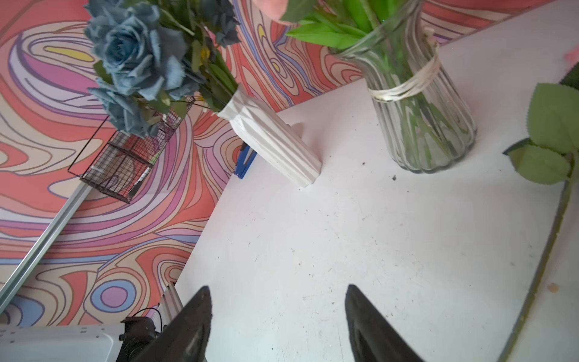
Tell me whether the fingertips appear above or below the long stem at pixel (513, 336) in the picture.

above

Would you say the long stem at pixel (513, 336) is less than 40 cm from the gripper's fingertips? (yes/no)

yes

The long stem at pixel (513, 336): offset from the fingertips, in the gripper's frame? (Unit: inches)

right by 8.2, down by 4.3, forward by 1.7

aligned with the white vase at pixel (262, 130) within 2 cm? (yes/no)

no

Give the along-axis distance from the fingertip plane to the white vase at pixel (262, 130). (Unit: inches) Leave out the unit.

12.4

